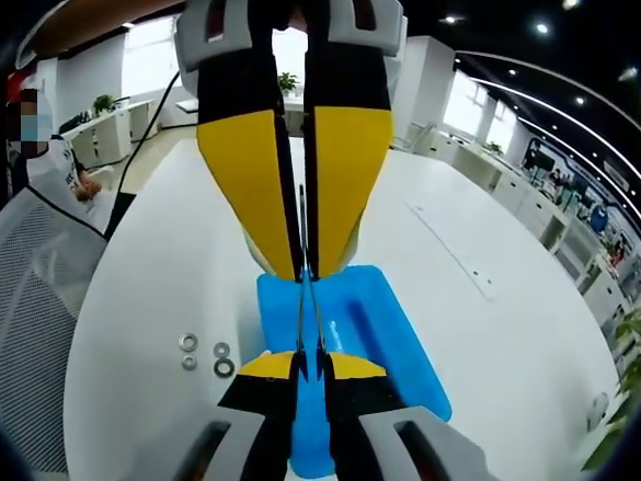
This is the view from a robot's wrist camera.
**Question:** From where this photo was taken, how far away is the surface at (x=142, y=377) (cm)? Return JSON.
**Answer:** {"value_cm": 13}

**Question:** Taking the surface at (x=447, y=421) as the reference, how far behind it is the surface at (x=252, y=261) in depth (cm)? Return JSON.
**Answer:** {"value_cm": 17}

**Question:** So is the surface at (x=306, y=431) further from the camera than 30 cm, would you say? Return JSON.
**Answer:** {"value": false}

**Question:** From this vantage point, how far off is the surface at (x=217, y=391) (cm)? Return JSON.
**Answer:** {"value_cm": 15}

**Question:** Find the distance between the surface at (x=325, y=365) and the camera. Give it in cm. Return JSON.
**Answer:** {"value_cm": 9}

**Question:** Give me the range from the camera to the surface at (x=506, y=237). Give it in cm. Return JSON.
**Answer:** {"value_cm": 50}

